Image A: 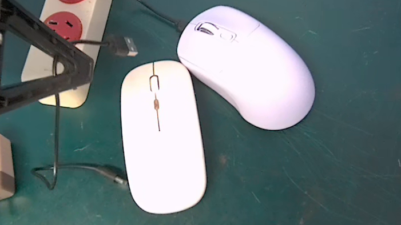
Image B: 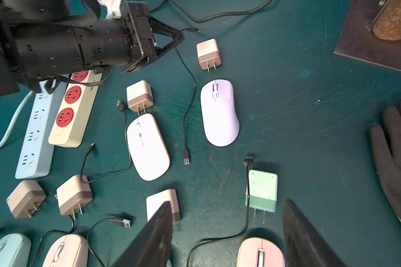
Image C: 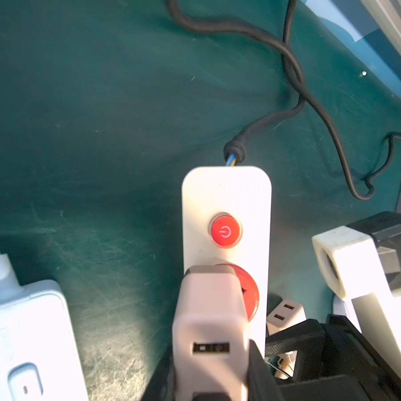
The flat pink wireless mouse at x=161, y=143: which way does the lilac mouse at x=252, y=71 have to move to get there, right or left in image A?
left
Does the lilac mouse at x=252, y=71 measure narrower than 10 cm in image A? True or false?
true
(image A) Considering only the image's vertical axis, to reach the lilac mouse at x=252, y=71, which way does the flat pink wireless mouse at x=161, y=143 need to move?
up
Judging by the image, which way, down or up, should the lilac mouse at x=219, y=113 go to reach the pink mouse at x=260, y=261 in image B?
down
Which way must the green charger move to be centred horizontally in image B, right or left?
left
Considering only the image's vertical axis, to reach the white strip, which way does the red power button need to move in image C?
down
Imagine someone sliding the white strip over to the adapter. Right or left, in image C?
right
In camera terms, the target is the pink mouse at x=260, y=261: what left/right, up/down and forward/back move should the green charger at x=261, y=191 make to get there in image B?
left by 0.8 cm; down by 6.9 cm; back by 2.9 cm
